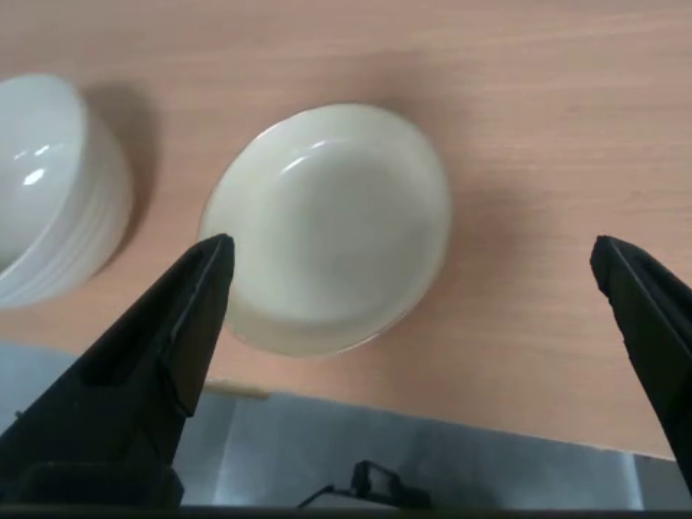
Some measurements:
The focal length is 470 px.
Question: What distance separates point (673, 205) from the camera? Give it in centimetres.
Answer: Around 22.2 cm.

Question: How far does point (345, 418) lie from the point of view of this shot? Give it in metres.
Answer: Roughly 1.052 m.

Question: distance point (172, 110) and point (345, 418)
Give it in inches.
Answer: It comes to 32.5 in.

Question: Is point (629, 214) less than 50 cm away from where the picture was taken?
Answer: yes

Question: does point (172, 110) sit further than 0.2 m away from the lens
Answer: yes

